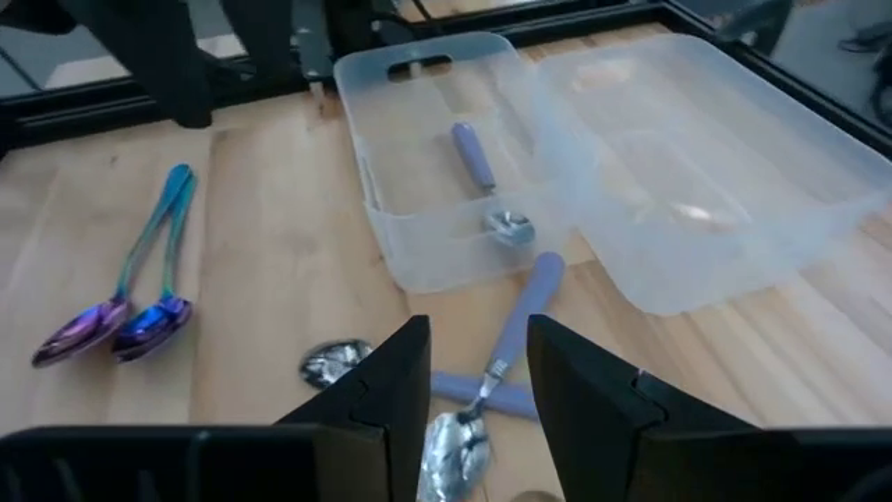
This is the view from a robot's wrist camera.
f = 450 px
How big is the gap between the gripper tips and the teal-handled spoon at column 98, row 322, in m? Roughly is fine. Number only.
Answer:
0.29
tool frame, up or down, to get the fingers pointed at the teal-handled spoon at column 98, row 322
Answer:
down
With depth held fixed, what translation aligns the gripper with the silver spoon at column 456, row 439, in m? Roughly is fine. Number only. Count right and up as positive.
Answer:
[0.00, -0.12]
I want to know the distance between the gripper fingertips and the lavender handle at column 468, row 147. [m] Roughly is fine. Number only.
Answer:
0.31
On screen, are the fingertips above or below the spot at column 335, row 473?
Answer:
above
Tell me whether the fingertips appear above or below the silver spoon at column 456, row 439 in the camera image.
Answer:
above
